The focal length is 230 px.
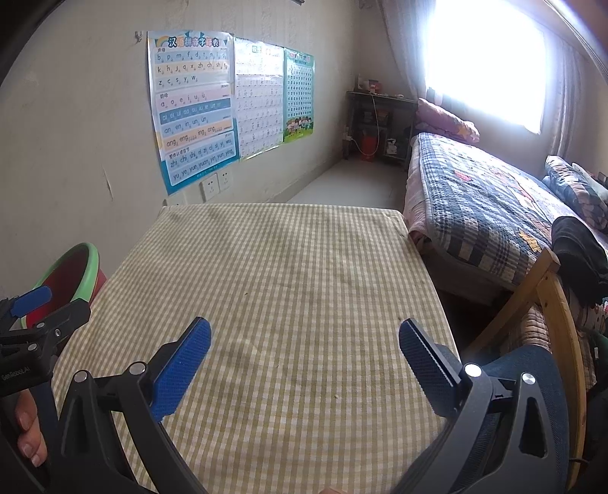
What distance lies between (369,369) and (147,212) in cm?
75.3

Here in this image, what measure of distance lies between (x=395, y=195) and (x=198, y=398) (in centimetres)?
173.9

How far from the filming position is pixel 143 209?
0.607m

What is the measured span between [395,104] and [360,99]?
0.370 metres

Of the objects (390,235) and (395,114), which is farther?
(395,114)

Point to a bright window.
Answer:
[490, 61]

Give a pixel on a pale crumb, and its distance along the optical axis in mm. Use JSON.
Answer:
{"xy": [336, 396], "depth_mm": 199}

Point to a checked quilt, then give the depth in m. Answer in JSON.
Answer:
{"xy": [486, 205], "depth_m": 0.464}

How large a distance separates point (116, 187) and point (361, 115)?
235.1cm

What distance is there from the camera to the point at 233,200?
40.13 inches

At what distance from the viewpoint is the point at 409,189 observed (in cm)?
70.8

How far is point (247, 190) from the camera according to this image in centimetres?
108.4

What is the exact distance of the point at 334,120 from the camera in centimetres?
178.8

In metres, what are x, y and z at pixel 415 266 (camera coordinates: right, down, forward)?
(0.179, 0.017, 0.345)

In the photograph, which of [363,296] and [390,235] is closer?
[363,296]

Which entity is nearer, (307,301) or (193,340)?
(193,340)

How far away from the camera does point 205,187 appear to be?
83.5 cm

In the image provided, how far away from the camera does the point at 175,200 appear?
0.718 m

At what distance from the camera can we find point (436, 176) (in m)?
0.579

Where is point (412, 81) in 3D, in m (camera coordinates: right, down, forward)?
(1.095, -1.767, 1.671)
